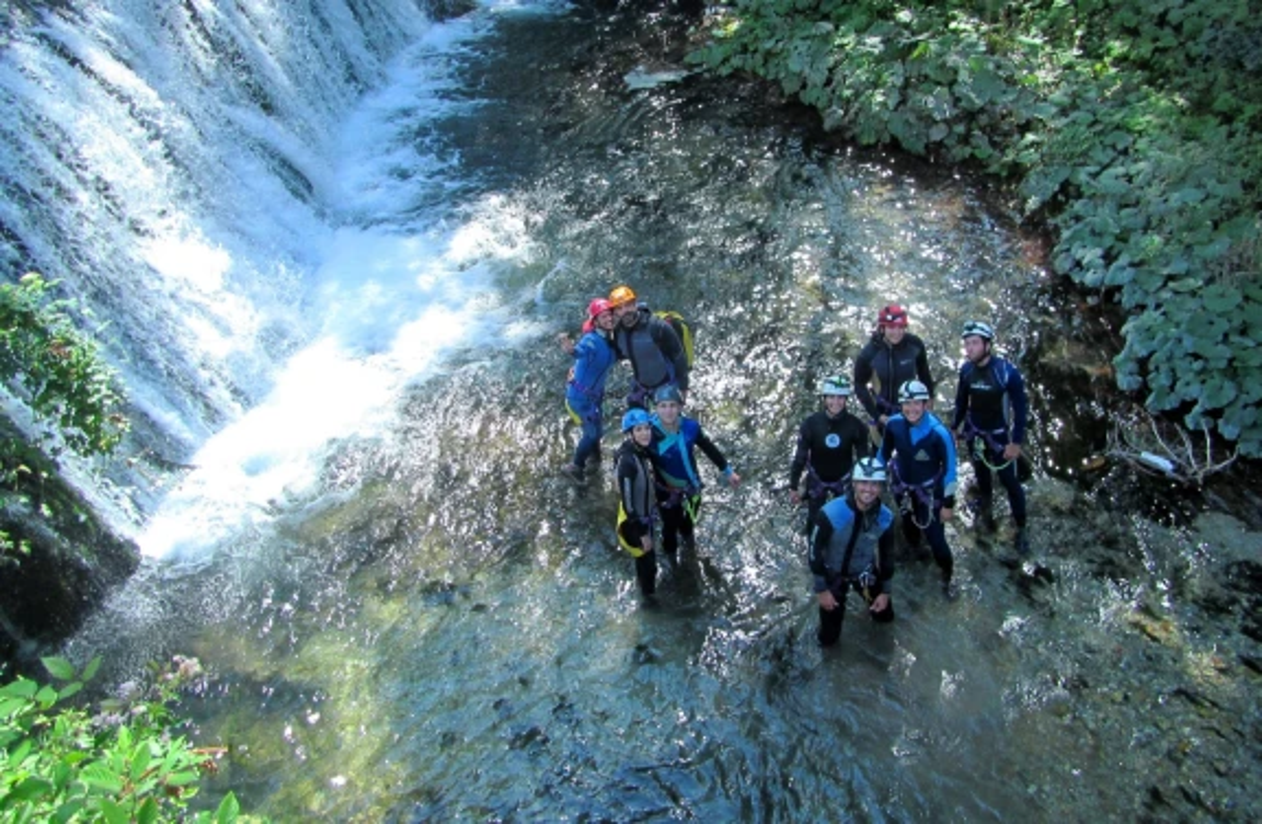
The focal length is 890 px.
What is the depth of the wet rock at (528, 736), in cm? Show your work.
Edges: (508, 743), (547, 736)
Physical size ~ 29.9 cm
Size in pixels = sqrt((547 - 508)**2 + (743 - 736)**2) = 40 px
Depth = focal length * physical size / size in pixels = 890 * 29.9 / 40 = 665.3 cm
